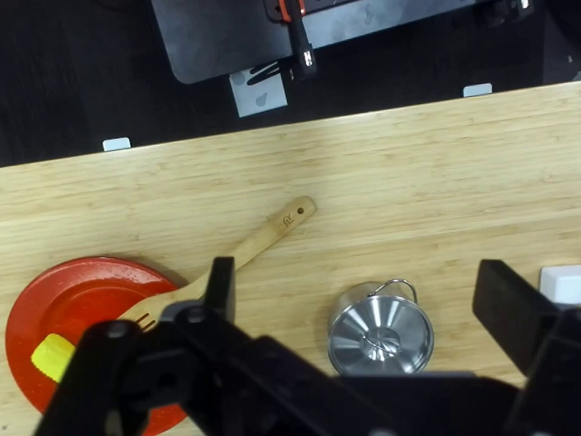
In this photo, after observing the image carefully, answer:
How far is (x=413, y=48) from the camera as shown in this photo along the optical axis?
4.232 feet

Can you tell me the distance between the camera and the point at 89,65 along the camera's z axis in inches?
50.60

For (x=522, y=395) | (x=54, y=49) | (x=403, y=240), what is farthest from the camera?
(x=54, y=49)

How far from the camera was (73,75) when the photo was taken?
1.290 metres

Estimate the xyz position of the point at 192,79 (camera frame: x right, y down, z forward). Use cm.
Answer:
(-12.7, -18.0, 57.2)

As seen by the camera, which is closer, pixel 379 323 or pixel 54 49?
pixel 379 323

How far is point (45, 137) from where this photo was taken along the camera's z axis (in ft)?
4.343

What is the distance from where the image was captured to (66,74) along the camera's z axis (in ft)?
4.226

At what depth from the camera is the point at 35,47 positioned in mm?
1270

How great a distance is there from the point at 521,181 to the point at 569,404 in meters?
0.501

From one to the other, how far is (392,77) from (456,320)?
0.917 m

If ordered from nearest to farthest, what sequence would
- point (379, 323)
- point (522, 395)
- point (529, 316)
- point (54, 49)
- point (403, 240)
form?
point (522, 395) → point (529, 316) → point (379, 323) → point (403, 240) → point (54, 49)

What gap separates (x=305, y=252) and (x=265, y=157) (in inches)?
4.91

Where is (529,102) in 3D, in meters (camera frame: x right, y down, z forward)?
(0.263, -0.127, 0.501)

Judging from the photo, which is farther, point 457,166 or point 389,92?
point 389,92

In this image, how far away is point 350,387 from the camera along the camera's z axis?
88 millimetres

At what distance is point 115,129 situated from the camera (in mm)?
1323

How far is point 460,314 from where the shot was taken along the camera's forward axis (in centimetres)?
56.8

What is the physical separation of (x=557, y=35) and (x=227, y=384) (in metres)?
1.524

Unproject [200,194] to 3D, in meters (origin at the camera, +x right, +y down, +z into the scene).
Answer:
(-0.106, -0.027, 0.517)

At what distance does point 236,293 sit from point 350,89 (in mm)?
928

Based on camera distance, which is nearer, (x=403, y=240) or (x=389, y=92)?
(x=403, y=240)

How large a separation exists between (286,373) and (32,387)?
1.970 ft
